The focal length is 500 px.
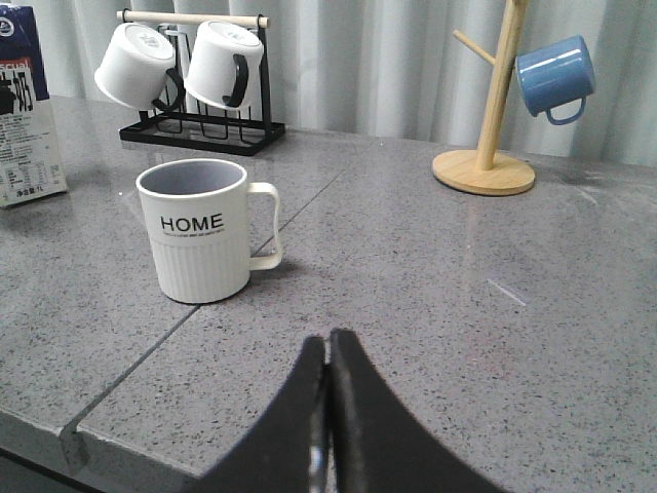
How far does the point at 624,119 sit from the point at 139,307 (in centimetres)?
68.5

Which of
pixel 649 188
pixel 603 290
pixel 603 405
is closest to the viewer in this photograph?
pixel 603 405

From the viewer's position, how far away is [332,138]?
80.6cm

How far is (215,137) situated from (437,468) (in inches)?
30.19

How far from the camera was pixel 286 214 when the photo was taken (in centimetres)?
55.7

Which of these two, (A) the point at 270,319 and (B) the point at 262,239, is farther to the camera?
(B) the point at 262,239

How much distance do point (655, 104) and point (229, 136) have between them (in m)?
0.605

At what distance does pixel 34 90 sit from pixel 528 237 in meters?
0.535

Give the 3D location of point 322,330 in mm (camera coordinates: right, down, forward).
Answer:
(-2, 72, 379)

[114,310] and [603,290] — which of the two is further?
[603,290]

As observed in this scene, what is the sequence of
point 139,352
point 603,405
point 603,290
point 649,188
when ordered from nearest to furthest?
point 603,405 < point 139,352 < point 603,290 < point 649,188

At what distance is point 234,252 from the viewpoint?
1.301 ft

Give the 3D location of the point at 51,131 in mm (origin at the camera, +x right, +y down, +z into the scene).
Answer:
(-304, -114, 566)

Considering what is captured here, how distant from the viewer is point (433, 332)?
37.8 cm

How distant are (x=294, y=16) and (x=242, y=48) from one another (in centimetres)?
19.8

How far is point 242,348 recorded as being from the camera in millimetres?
360

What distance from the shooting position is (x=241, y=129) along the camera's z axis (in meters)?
0.797

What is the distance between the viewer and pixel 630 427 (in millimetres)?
302

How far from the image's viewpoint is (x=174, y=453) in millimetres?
284

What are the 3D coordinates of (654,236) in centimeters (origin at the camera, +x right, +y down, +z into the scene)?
(33.4, 0.2, 51.8)

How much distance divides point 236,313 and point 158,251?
0.077m

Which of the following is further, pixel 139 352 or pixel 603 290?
pixel 603 290

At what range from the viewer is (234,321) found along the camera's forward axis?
38.7 centimetres
